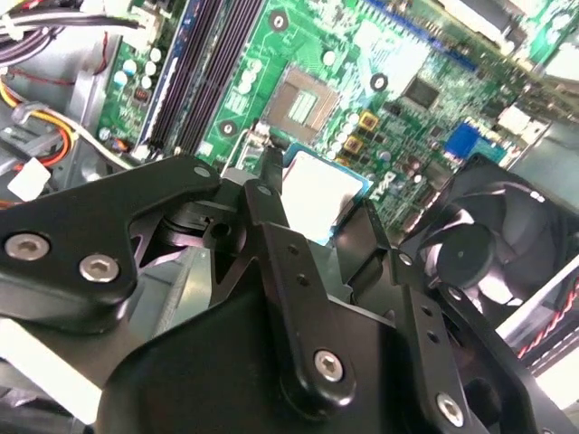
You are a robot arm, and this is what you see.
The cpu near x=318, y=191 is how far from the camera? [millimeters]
About 148 millimeters.

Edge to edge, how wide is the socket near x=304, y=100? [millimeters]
I'd estimate 38 millimeters.

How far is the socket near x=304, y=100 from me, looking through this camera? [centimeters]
About 23.7 centimeters from the camera.

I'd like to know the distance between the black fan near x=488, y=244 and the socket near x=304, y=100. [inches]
Approximately 5.5 inches.

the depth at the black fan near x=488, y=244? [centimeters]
The depth is 17.4 centimeters.

